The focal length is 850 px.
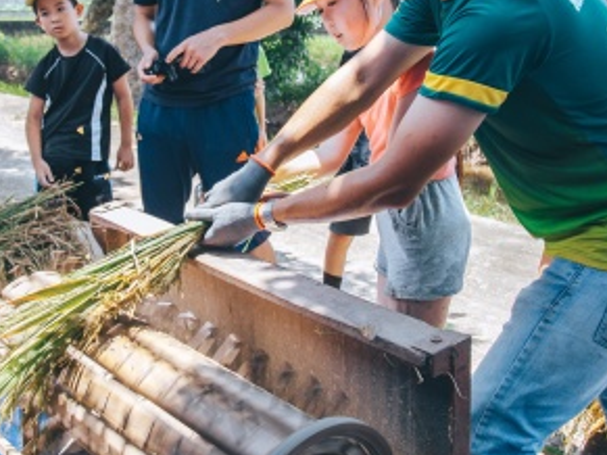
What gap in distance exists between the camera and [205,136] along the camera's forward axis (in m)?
3.46

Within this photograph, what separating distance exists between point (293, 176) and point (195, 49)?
68 cm

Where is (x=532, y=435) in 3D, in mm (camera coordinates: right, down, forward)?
(495, 452, 1998)

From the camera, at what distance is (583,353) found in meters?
1.98

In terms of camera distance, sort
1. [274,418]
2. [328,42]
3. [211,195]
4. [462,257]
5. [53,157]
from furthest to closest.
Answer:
[328,42] → [53,157] → [462,257] → [211,195] → [274,418]

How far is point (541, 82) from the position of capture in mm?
1803

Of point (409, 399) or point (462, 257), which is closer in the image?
point (409, 399)

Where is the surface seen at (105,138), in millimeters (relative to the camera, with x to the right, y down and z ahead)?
(-1032, -461, 4327)

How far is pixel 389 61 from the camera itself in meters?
2.31

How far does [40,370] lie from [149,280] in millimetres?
357

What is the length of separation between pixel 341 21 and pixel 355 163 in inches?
45.0

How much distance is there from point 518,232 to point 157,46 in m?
3.53

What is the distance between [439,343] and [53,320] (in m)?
0.97

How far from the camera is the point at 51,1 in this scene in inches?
158

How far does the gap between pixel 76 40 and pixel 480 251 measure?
302 centimetres

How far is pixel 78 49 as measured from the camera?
4.18m

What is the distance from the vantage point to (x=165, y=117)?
3504 mm

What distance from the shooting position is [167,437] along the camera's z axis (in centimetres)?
183

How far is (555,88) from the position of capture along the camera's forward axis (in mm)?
1807

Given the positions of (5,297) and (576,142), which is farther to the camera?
(5,297)

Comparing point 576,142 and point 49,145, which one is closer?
point 576,142

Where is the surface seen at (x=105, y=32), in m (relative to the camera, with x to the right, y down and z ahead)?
(-4.42, -4.37, 18.40)

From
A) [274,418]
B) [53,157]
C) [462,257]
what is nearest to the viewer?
[274,418]
